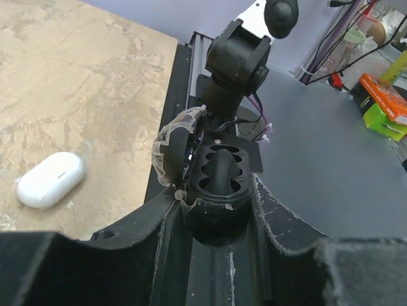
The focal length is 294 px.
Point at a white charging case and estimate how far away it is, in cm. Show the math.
Pixel: (49, 180)
Edge pixels: (38, 164), (64, 196)
Size in the image = √((64 − 38)² + (196 − 164)²) = 41 px
Actual size ≈ 4.1 cm
Distance from the camera = focal length × actual size ÷ size in the image = 294 × 4.1 ÷ 41 = 29.4 cm
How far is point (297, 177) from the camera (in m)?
0.472
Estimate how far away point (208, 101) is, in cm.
46.6
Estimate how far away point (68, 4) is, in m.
0.564
